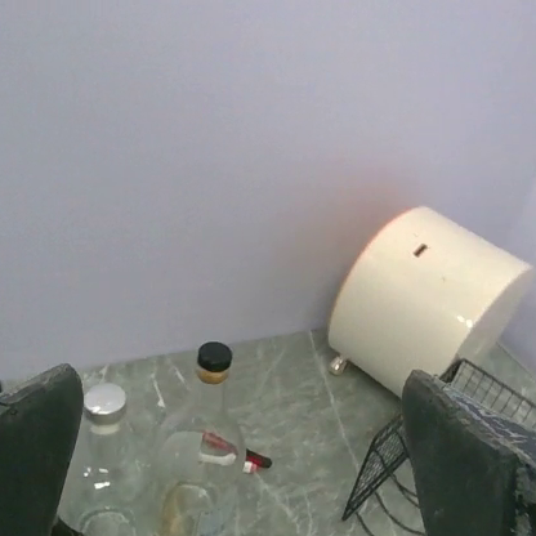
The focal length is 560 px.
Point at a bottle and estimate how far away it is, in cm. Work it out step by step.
Location: (201, 443)
Edge pixels: (156, 447), (244, 447)
Span in pixels = 244 − 156 = 88 px
Actual span ≈ 8.2 cm
Depth = focal length × actual span / span in pixels = 560 × 8.2 / 88 = 52.2 cm
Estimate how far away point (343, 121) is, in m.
0.705
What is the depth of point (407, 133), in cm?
75.7
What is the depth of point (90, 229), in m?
0.656
